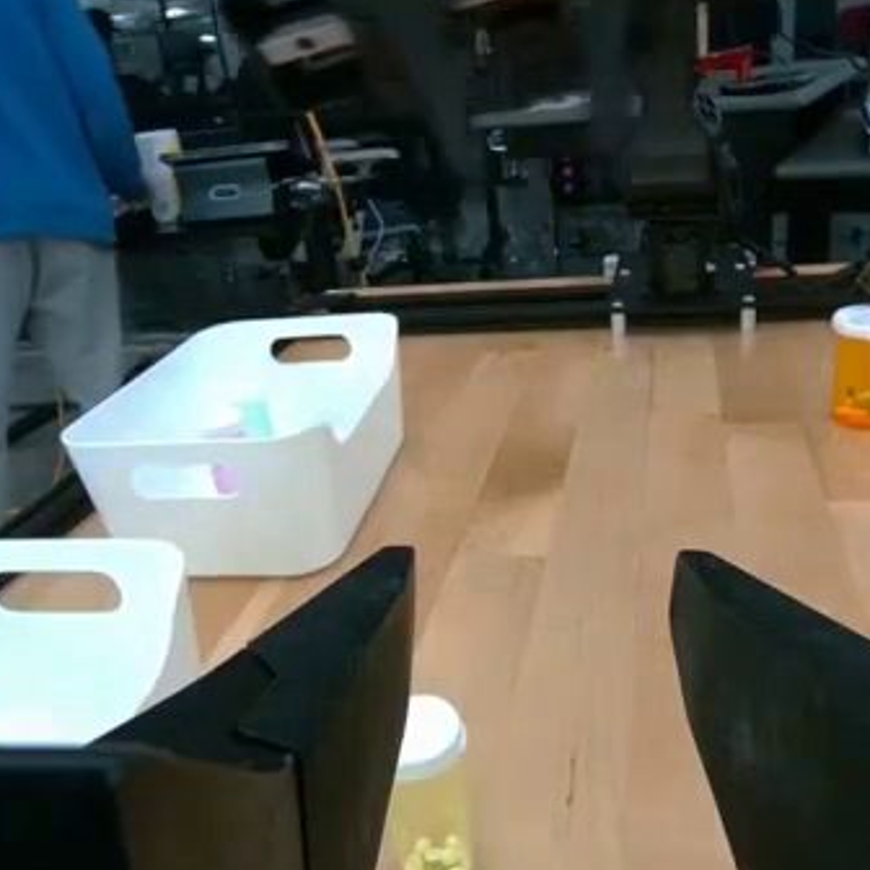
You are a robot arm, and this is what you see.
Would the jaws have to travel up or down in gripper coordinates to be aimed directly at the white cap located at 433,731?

down

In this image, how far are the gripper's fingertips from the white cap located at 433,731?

roughly 151 mm

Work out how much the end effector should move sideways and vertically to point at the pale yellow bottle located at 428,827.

24 mm left, then 139 mm down

